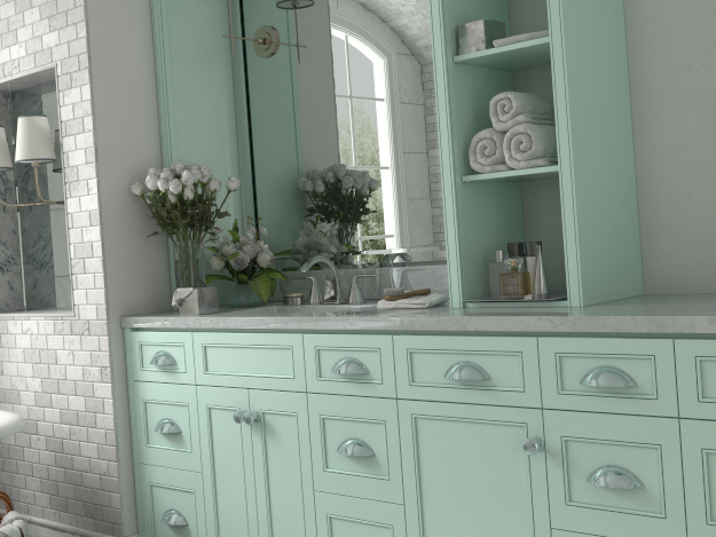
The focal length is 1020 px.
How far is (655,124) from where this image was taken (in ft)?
11.5

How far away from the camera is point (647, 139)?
352cm

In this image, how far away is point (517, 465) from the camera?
310 cm

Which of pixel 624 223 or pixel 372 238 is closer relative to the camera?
pixel 624 223

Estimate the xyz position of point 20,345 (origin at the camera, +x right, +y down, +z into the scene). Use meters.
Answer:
(-1.59, 0.36, 4.68)

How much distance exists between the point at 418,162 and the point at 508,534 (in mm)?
1601

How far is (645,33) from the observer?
11.5ft

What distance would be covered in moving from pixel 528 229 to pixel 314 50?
4.30 feet

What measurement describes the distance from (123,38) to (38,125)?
1.76ft

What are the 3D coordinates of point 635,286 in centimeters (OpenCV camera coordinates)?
(94, 6, 352)

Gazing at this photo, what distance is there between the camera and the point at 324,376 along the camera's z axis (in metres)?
3.57

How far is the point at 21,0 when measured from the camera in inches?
177

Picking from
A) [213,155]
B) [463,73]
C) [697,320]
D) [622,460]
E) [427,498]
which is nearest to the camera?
[697,320]

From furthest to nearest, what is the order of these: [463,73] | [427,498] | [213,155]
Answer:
[213,155] → [463,73] → [427,498]

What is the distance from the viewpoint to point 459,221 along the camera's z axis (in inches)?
139

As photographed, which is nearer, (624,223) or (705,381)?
(705,381)

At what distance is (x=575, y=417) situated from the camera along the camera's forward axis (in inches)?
116

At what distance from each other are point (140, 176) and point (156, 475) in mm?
1286

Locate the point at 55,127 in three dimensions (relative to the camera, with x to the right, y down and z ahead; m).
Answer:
(-1.43, -0.66, 4.70)

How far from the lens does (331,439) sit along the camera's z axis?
3570 millimetres

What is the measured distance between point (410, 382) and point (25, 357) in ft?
7.14

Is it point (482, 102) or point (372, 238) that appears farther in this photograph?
point (372, 238)

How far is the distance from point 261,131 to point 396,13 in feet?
2.98
